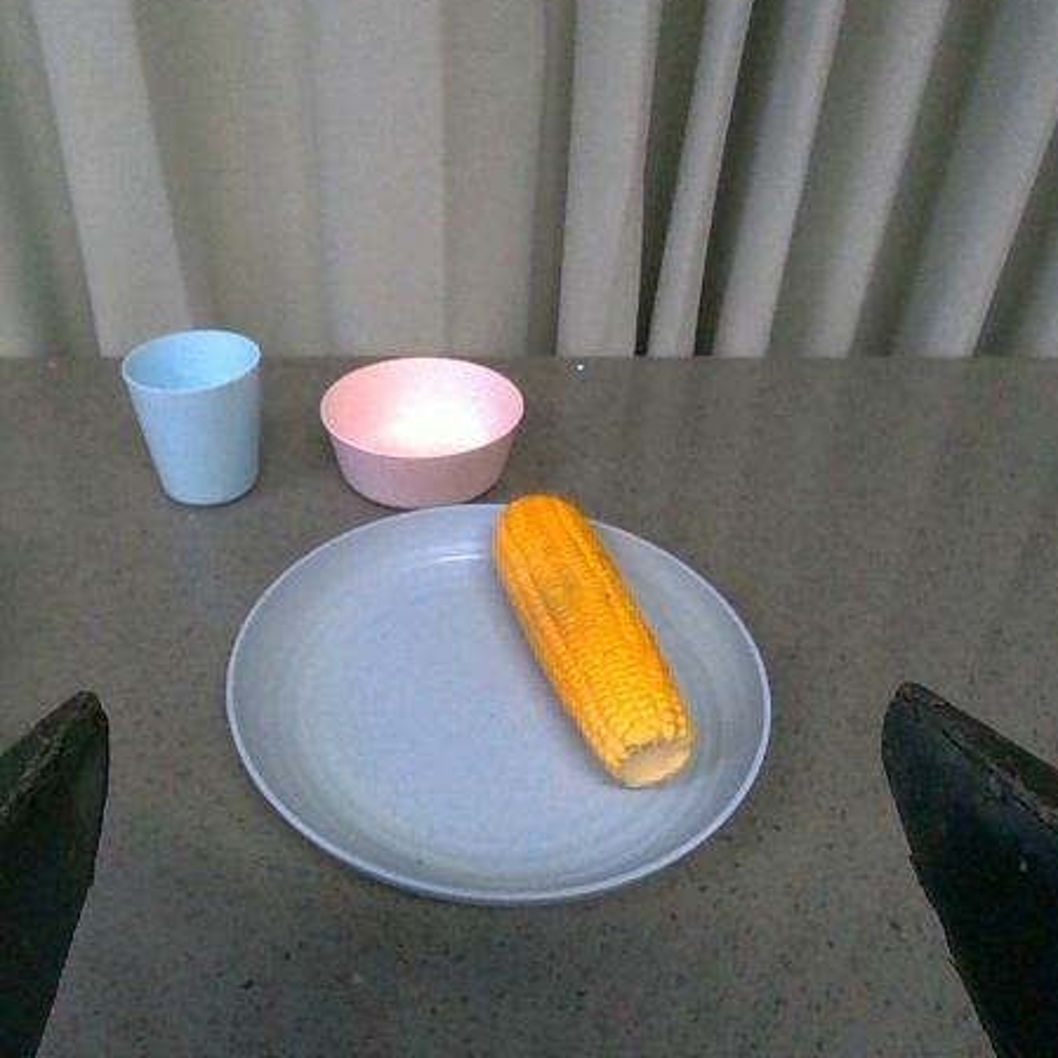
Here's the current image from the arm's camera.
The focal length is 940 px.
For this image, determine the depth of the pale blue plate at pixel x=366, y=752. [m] approx. 0.391 meters
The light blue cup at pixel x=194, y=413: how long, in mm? approx. 104 millimeters
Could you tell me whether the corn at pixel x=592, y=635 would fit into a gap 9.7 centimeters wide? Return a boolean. true
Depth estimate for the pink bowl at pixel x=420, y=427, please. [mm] approx. 607 millimeters
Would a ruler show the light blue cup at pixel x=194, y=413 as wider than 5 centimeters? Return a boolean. true
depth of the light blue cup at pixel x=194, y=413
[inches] approx. 19.9 inches
